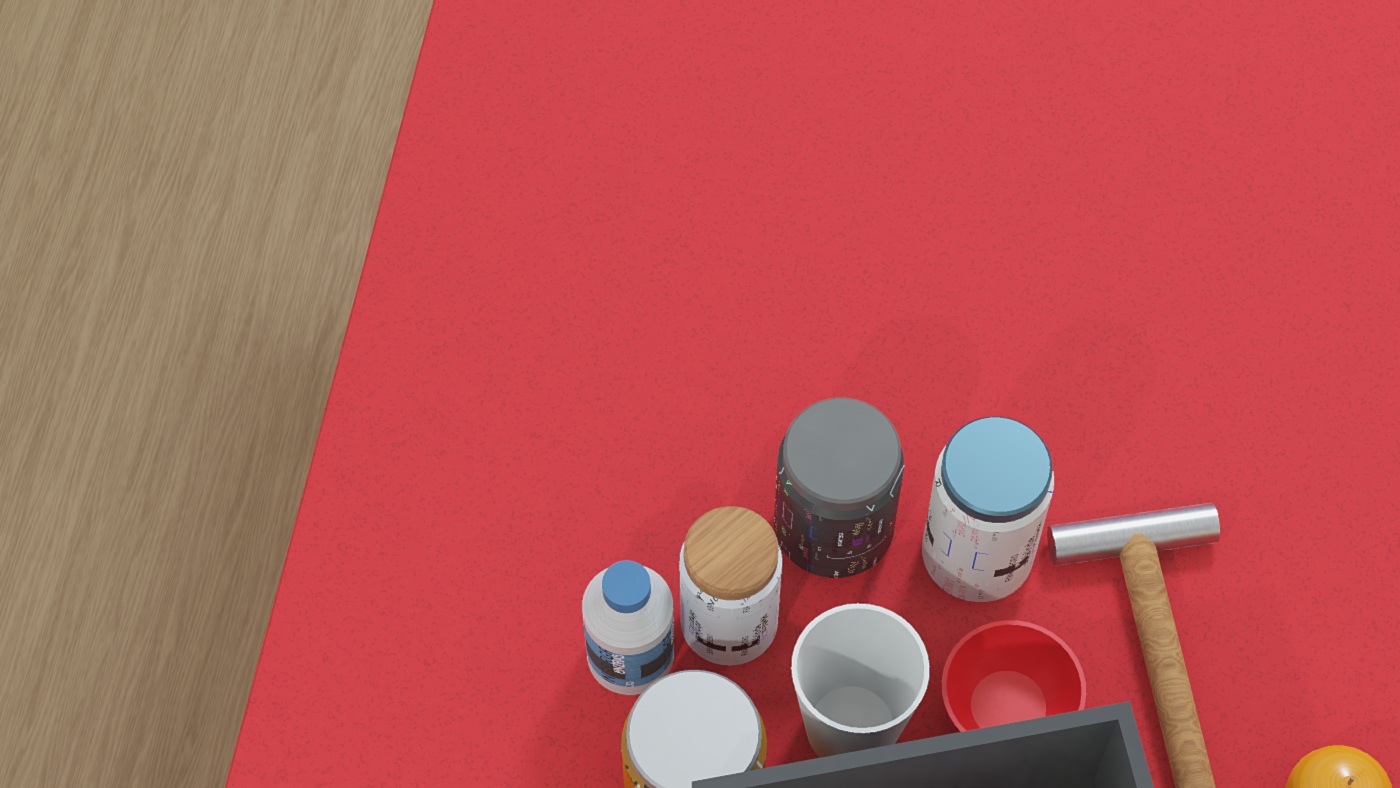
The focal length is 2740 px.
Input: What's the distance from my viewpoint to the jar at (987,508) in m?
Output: 1.69
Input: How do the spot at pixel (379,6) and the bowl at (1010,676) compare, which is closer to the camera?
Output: bowl at (1010,676)
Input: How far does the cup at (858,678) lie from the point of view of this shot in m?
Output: 1.77
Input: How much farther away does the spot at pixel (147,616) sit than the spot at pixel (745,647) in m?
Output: 0.86
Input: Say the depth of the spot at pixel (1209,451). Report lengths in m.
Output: 1.86
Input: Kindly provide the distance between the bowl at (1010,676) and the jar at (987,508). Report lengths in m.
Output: 0.15
